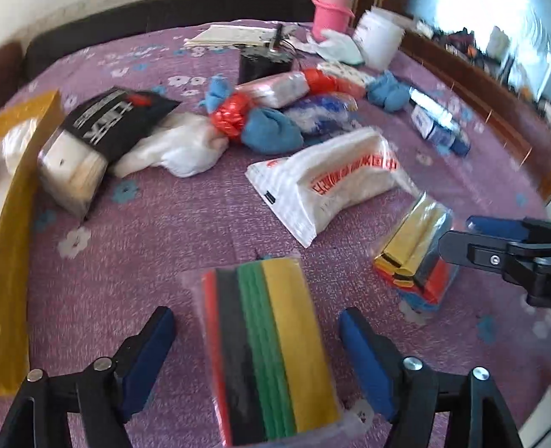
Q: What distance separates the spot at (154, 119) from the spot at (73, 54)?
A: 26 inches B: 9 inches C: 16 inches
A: A
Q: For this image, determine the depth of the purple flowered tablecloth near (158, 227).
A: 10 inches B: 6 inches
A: B
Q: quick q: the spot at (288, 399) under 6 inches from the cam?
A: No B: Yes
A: B
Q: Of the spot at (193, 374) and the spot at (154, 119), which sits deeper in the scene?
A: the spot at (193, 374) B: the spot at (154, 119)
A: B
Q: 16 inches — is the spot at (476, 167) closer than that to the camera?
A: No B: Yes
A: B
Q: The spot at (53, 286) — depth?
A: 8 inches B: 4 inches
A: B
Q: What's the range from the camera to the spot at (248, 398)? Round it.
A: 3 inches
